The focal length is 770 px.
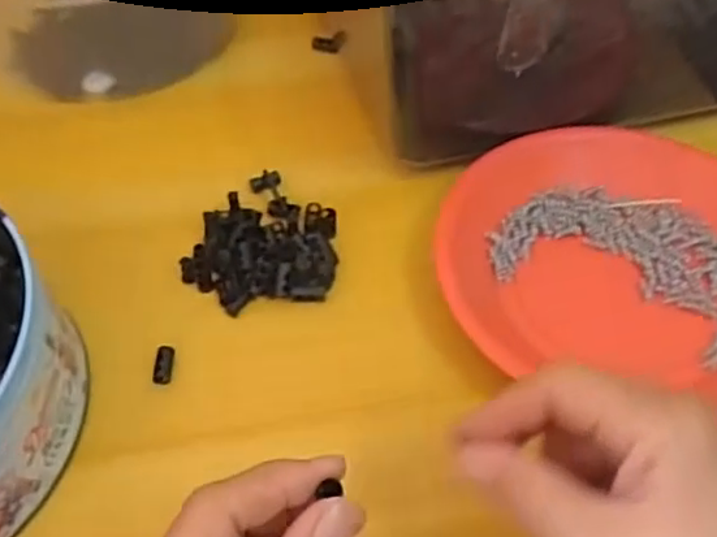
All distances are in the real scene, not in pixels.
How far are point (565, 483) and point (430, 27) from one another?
0.769ft

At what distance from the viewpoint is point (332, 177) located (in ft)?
1.52

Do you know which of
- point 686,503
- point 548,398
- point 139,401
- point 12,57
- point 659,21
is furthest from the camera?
point 12,57

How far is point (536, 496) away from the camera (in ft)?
0.86

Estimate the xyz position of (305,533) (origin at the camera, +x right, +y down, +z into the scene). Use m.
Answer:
(-0.017, 0.083, 0.241)

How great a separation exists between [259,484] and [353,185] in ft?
0.82

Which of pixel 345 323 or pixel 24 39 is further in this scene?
pixel 24 39

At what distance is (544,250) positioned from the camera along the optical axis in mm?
431

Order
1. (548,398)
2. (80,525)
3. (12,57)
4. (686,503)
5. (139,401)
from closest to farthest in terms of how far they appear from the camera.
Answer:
(686,503), (548,398), (80,525), (139,401), (12,57)

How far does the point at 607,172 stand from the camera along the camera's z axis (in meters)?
0.46

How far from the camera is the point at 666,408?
0.818ft

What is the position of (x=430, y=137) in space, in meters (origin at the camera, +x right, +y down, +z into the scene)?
(0.041, -0.075, 0.441)

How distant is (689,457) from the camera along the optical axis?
242mm

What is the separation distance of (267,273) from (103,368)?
96mm

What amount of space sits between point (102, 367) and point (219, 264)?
8.2cm

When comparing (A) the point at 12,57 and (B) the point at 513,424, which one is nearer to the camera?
(B) the point at 513,424

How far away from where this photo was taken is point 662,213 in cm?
44.7

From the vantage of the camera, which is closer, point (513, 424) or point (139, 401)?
point (513, 424)

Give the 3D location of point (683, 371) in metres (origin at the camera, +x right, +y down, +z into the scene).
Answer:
(0.162, 0.051, 0.388)

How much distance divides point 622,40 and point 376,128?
0.499ft

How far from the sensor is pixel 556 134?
45.2 centimetres

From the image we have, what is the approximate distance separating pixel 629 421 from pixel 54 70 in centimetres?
44.7

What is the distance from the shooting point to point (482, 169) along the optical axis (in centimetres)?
44.0
